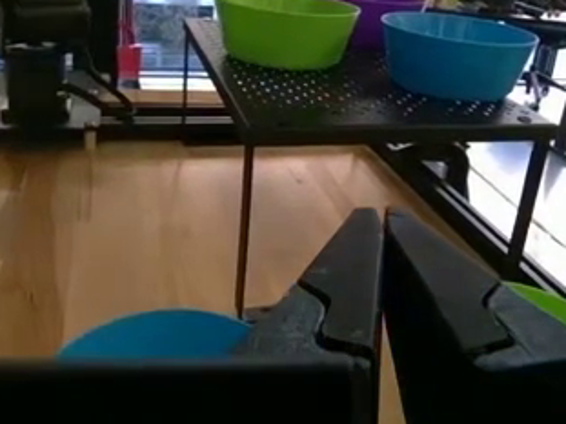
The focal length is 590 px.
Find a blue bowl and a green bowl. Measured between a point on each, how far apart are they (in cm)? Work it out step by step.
Blue bowl: at (457, 55), depth ≈ 41.4 cm
Green bowl: at (288, 30), depth ≈ 44.2 cm
Offset across the image ≈ 12.3 cm
Depth offset = 44.2 − 41.4 = 2.8 cm
Total distance = √(offset across the image² + depth offset²) = √(12.3² + 2.8²) = 12.6 cm
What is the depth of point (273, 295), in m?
0.419
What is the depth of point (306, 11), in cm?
50.8
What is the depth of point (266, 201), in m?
0.554
